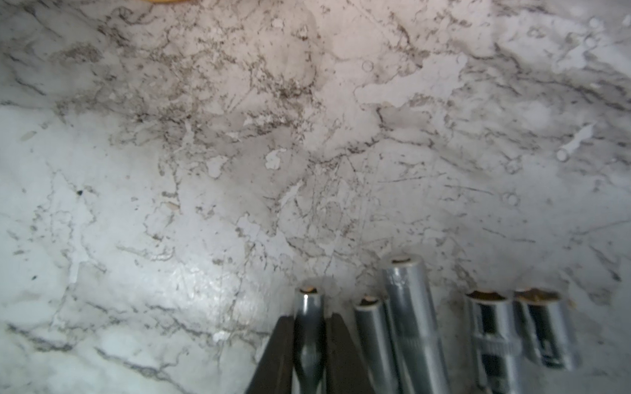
What's the depth of point (386, 348) in this frame, in inches? No need to be exact.
Answer:
4 inches
Is point (374, 175) further back in the scene than point (285, 377)?
Answer:
Yes
Estimate how far point (517, 70) lies from point (231, 135) in the physical scene. Report lengths in inches. No need to be exact.
Answer:
5 inches
Less than 7 inches between the lens and point (574, 105)?
Answer:
Yes
Depth estimate for point (517, 70), please. Report lengths in inches. No need to be exact.
Answer:
4 inches
